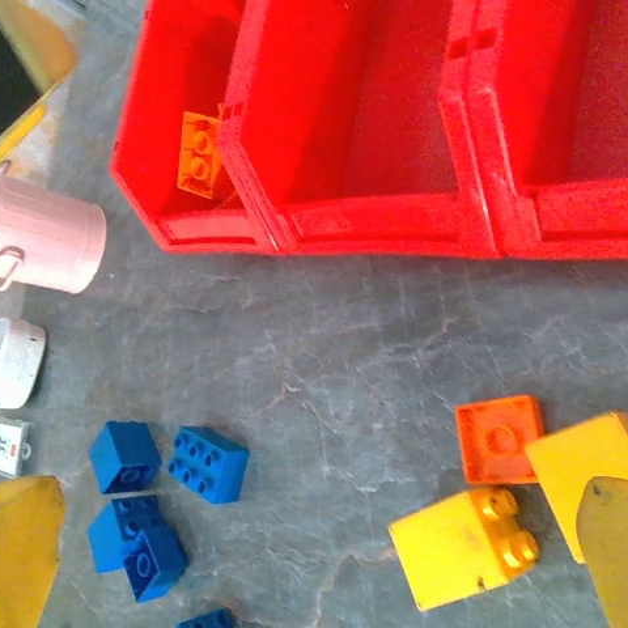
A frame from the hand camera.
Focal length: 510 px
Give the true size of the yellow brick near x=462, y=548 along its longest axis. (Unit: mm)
46 millimeters
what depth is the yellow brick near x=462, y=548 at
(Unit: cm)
18.3 centimeters
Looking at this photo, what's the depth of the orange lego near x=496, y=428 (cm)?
20.4 centimeters
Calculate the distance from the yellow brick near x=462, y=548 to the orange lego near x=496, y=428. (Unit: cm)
4.8 centimeters
